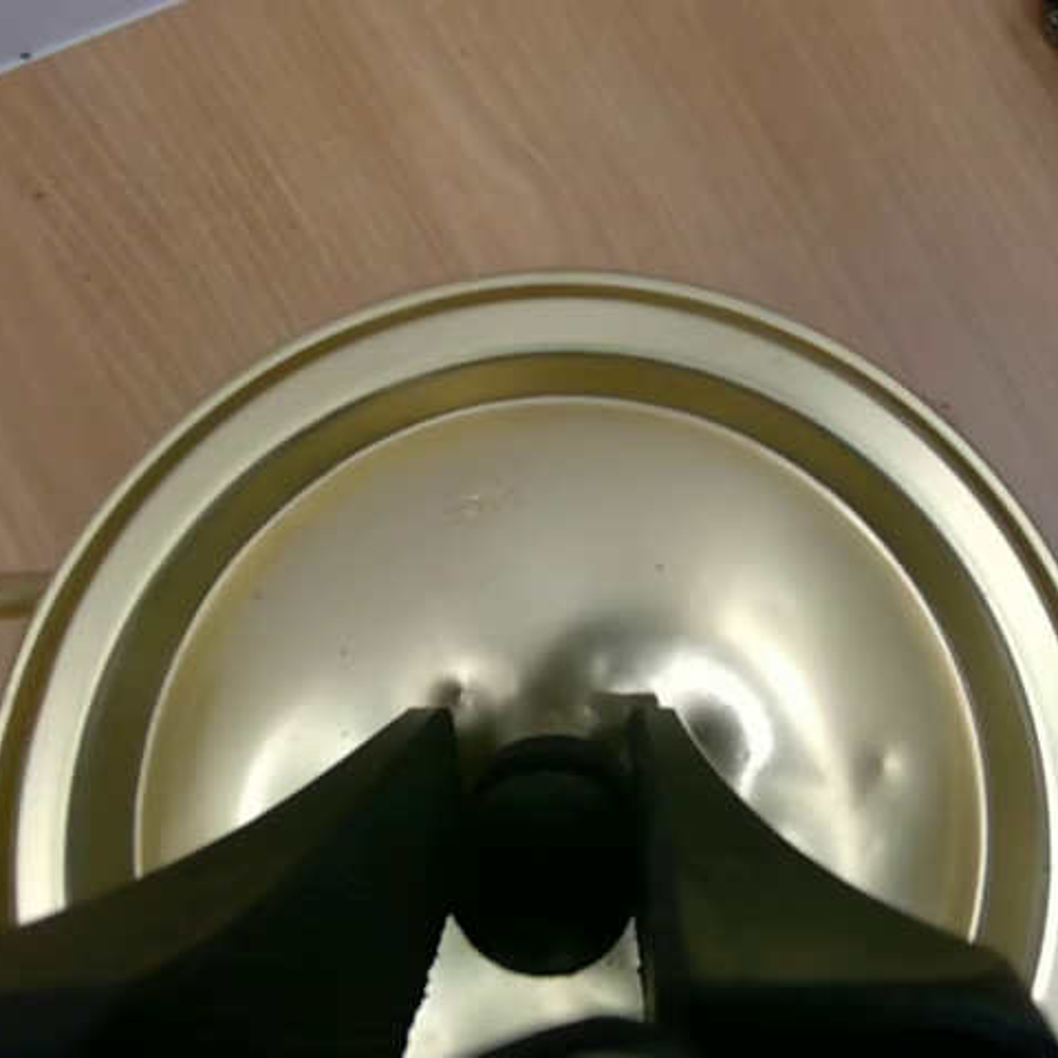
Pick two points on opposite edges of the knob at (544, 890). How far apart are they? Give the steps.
Physical span ~ 3.0 cm
Edges: (544, 737), (544, 975)
Span in the image = 975 - 737 = 238 px
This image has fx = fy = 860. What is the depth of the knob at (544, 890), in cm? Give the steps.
Depth = focal length * physical span / span in the image = 860 * 3.0 / 238 = 10.8 cm
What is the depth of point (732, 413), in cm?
14.1
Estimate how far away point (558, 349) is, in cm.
13.8
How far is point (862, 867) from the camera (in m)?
0.134
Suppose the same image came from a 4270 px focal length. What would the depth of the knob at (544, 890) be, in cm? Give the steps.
Depth = focal length * physical span / span in the image = 4270 * 3.0 / 238 = 53.8 cm
